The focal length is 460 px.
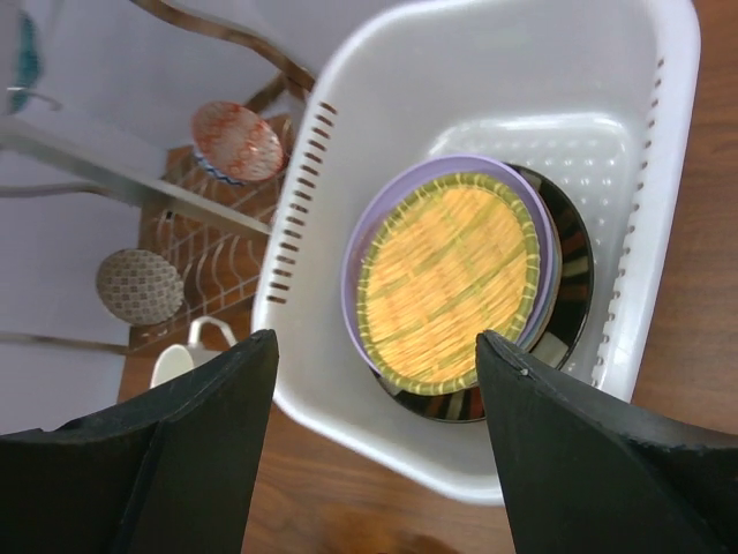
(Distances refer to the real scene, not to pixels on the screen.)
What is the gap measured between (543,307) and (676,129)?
13.1cm

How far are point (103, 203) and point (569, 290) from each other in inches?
30.92

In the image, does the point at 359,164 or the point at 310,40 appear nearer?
the point at 359,164

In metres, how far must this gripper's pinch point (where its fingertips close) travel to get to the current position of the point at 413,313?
0.23

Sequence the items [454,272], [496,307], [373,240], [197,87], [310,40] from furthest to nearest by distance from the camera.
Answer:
[197,87], [310,40], [373,240], [454,272], [496,307]

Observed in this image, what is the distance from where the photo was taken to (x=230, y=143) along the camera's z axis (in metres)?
0.60

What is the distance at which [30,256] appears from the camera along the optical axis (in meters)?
0.71

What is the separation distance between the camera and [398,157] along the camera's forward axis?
0.47 m

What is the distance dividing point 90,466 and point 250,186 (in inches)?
23.75

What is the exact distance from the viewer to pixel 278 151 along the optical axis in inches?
23.78

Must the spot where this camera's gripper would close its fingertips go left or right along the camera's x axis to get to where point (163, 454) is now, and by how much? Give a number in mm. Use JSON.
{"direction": "left", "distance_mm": 33}

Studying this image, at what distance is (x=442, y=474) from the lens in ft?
0.89

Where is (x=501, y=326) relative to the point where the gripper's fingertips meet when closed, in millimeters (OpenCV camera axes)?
(88, 12, 170)

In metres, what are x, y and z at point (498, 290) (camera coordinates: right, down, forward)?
(0.087, 0.004, 0.326)

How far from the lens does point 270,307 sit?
1.270 ft

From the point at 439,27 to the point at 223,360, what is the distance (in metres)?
0.36

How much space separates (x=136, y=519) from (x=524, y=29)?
396 millimetres

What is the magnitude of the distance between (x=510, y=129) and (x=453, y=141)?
61mm

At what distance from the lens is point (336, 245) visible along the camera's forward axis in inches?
16.99

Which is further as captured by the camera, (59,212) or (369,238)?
(59,212)

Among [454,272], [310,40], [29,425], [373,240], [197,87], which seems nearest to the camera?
[454,272]

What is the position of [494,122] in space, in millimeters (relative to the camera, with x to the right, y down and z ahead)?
(117, -163, 457)

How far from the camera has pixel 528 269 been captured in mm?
302

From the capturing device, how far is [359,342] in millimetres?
408

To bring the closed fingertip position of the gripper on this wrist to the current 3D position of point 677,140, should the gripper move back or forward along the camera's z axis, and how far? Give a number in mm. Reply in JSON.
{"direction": "forward", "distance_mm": 79}

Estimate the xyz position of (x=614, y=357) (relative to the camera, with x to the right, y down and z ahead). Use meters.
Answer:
(0.118, 0.037, 0.226)

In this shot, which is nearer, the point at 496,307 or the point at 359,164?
the point at 496,307
